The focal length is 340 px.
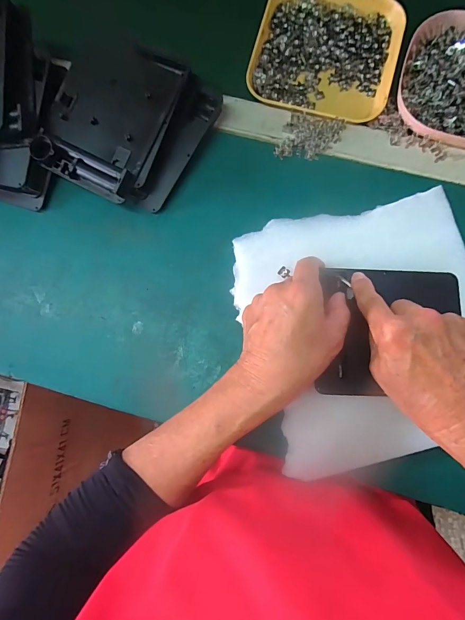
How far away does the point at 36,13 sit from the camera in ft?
1.319

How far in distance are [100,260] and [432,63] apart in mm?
381

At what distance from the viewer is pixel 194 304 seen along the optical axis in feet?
1.084

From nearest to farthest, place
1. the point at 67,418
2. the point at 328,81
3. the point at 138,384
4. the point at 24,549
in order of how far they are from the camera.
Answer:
the point at 24,549 < the point at 138,384 < the point at 328,81 < the point at 67,418

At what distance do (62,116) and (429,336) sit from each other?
378 mm

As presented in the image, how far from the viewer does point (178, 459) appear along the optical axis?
0.245 metres

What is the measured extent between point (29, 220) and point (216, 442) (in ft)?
0.962

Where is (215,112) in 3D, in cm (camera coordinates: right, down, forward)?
(-1.7, -19.8, 33.7)

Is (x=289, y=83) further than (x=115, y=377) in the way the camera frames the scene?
Yes

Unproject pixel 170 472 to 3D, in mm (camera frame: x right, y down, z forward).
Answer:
(-45, 118, 244)

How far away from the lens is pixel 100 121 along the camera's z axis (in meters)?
0.326

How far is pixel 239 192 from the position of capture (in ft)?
1.102

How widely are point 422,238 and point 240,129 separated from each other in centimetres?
20.9

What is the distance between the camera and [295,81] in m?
0.359

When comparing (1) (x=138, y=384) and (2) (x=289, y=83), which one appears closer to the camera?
(1) (x=138, y=384)

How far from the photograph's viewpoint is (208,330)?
32.9cm

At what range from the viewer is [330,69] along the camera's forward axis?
35.8 cm

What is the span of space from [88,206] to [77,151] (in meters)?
0.051

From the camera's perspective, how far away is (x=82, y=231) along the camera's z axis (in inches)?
13.54

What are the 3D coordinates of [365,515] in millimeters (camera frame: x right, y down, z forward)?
(103, 159, 259)

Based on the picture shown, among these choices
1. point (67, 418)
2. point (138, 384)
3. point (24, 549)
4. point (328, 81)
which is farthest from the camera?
point (67, 418)

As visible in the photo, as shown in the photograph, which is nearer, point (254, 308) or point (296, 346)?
point (296, 346)
